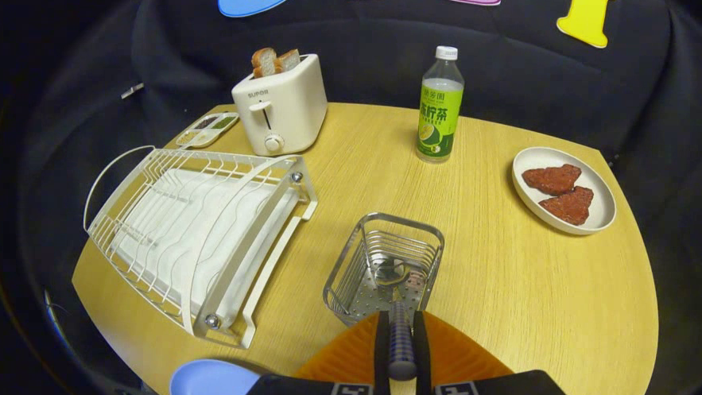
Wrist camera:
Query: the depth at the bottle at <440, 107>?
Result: Estimated at 323mm.
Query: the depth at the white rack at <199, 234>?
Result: Estimated at 327mm.
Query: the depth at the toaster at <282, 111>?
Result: Estimated at 380mm.
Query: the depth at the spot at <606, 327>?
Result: Estimated at 145mm.
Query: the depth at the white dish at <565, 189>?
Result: Estimated at 298mm.
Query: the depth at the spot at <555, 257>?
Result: Estimated at 234mm.
